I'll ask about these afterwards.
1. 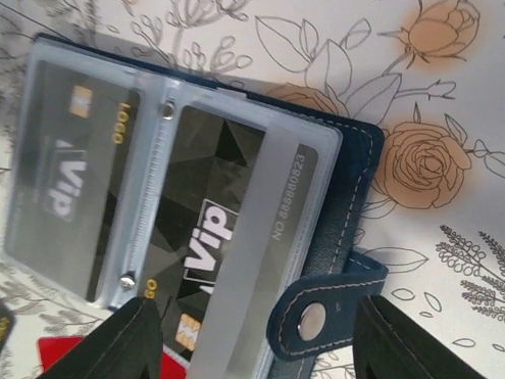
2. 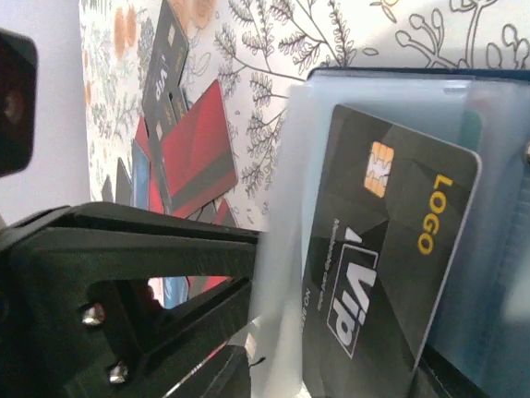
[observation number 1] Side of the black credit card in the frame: left.
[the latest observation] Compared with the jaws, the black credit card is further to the right in the image.
